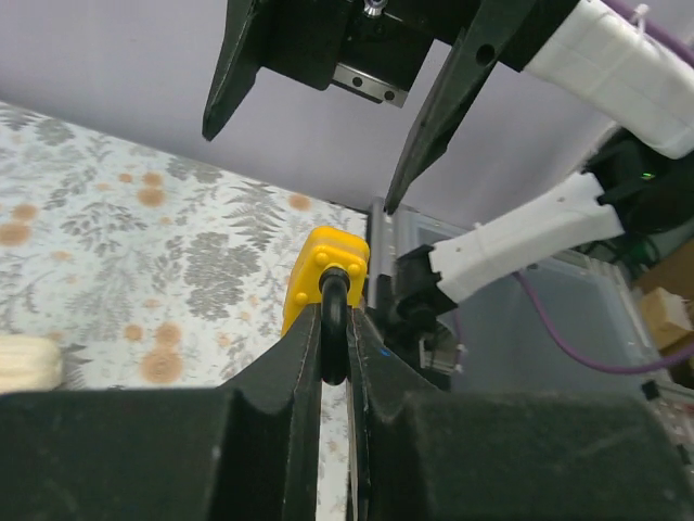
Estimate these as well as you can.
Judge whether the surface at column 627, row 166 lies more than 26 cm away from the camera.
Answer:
Yes.
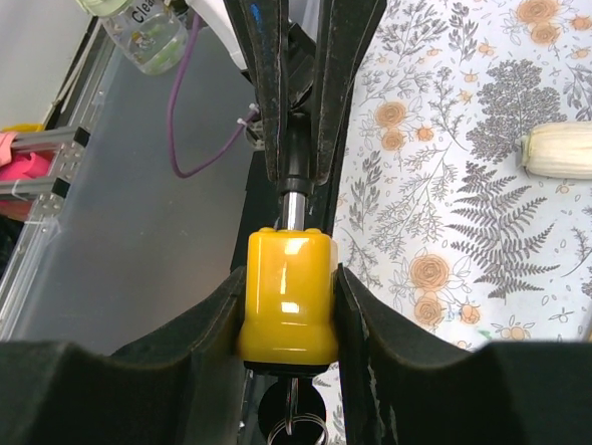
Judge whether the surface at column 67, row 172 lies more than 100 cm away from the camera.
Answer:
No.
